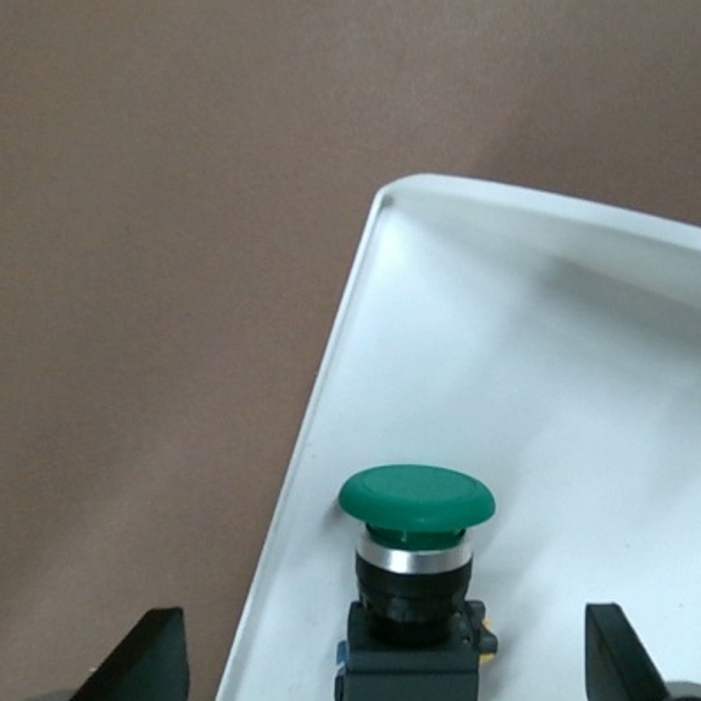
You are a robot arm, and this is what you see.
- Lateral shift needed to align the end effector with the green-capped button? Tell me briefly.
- Around 0.7 centimetres to the right.
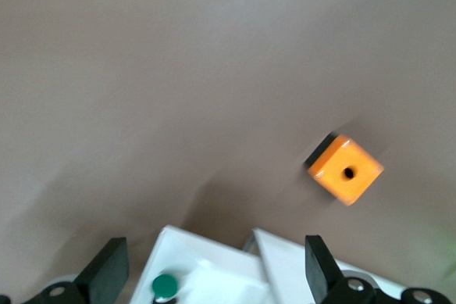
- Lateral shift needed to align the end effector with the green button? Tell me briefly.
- Around 8.7 centimetres to the left.
